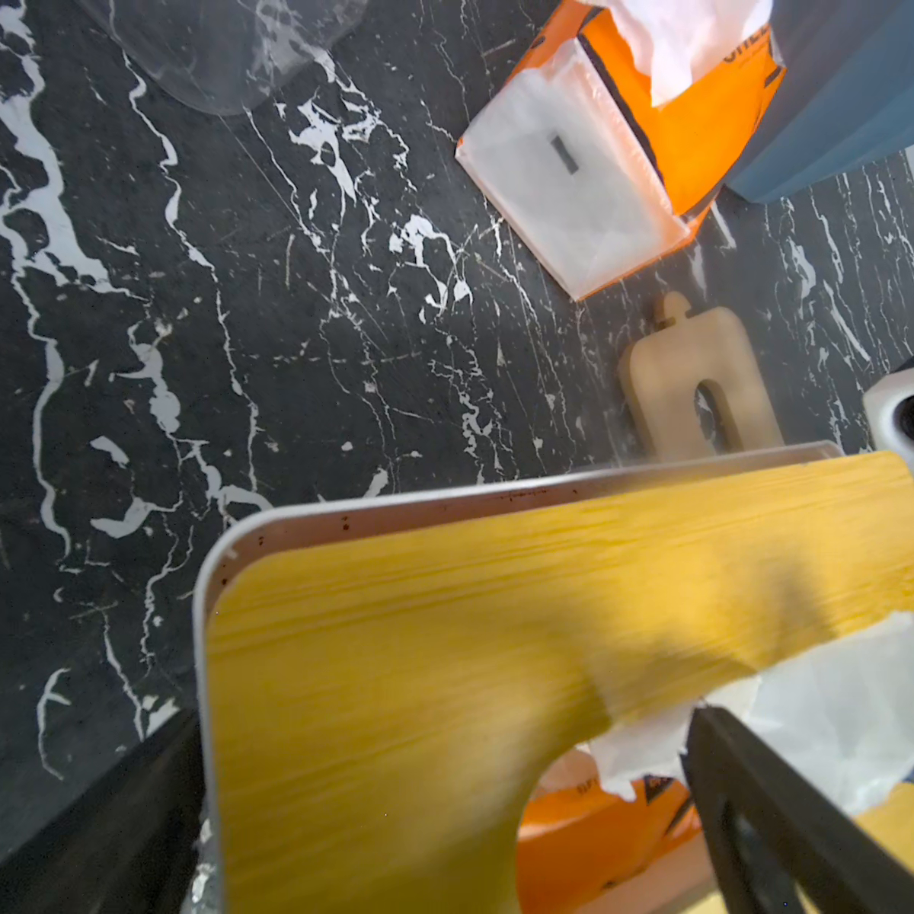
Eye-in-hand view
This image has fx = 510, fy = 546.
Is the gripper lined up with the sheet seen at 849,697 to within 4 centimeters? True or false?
false
